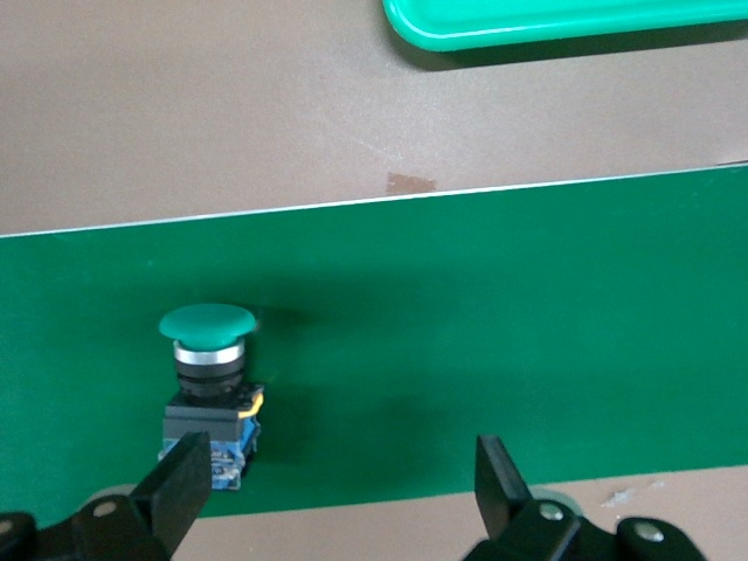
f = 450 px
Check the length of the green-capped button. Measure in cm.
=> 4.2
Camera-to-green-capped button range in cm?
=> 19.5
